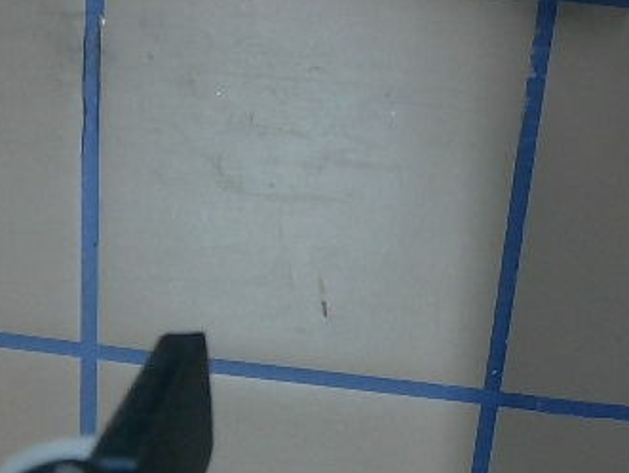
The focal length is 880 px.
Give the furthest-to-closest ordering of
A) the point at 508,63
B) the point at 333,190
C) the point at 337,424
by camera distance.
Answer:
the point at 337,424
the point at 333,190
the point at 508,63

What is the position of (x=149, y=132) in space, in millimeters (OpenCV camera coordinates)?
(-89, -57, 486)

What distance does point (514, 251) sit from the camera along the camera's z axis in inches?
18.90

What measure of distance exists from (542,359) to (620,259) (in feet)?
0.239

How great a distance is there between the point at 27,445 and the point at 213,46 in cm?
27.1

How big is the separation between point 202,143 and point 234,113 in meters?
0.025

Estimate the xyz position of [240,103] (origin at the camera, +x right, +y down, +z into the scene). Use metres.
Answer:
(-0.040, -0.072, 0.478)

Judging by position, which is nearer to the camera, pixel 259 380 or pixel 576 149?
pixel 576 149

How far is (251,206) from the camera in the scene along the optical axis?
493 mm

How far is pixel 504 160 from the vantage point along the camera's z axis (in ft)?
1.533

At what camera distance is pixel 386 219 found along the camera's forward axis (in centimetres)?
48.7

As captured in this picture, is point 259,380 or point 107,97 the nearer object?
point 107,97

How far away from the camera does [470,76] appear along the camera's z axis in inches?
18.00

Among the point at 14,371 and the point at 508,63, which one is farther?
the point at 14,371

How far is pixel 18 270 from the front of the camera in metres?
0.523

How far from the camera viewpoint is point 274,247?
1.640 feet

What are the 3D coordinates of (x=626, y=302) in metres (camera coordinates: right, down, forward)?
(0.171, 0.037, 0.474)

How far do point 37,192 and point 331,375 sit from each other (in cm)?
19.5

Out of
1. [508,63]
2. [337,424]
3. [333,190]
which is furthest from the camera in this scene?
[337,424]

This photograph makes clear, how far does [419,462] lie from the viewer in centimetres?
52.4

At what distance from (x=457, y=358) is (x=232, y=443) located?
0.457ft

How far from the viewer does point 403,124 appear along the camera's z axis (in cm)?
47.0

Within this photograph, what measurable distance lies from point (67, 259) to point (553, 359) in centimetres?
28.0
